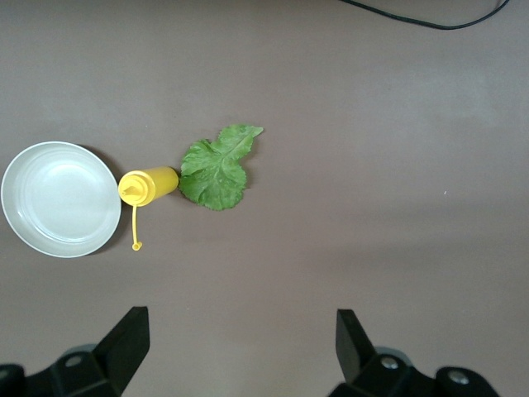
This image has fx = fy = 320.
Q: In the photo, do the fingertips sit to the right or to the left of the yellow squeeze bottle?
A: right
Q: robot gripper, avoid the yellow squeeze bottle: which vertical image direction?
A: down
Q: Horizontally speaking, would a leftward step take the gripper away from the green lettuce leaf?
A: no
